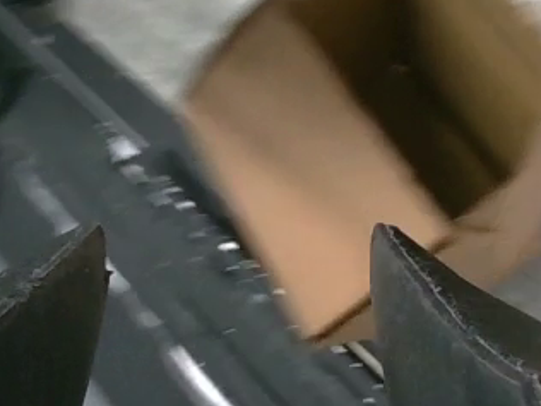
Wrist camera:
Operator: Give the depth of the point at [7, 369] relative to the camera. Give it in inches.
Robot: 3.6 inches
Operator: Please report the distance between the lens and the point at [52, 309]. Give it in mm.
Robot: 108 millimeters
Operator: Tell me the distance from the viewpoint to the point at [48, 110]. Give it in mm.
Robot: 445 millimeters
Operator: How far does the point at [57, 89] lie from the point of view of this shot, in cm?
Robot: 44.5 centimeters
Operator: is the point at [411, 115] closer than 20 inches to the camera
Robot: yes
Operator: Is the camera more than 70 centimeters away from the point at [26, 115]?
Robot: no
